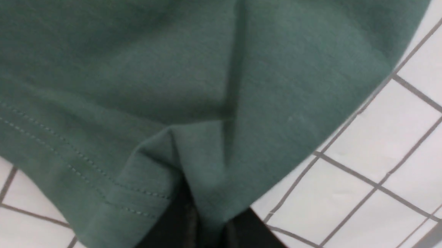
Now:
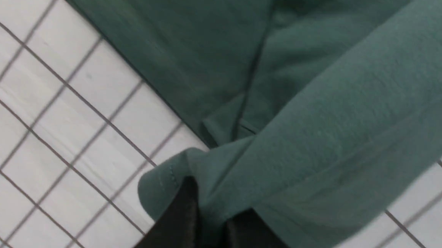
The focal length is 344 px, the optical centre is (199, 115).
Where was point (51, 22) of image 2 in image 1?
out of view
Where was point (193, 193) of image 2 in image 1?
on the gripper
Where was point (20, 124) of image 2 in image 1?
out of view
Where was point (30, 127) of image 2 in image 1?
out of view
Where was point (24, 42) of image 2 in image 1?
out of view
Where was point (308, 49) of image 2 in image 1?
out of view
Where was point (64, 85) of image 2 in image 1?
out of view
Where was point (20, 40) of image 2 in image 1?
out of view
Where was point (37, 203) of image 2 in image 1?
out of view
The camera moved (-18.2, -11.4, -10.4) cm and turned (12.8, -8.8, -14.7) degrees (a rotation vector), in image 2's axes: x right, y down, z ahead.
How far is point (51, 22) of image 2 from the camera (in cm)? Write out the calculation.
Same point in image 1: out of view, so can't triangulate
Depth ≈ 24.7 cm
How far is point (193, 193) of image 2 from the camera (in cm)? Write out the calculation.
Same point in image 1: it moves with the camera, so can't triangulate
Depth ≈ 10.0 cm
